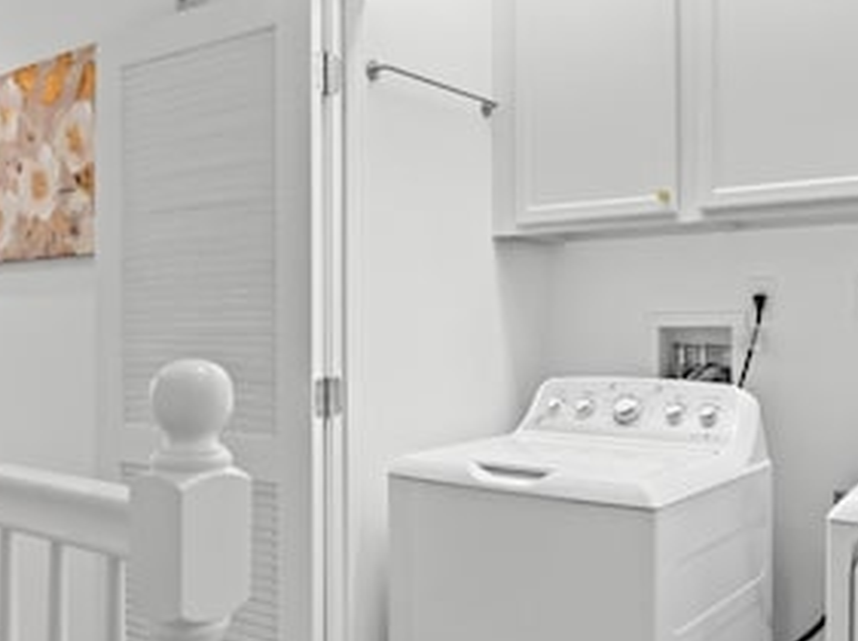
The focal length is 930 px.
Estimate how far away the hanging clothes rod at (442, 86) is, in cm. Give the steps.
Opposite edges: (364, 67), (498, 108)
Real span ≈ 35.3 cm
Apparent span = √((498 − 364)² + (108 − 67)²) = 140 px
Distance from the camera = focal length × real span ÷ apparent span = 930 × 35.3 ÷ 140 = 234.5 cm
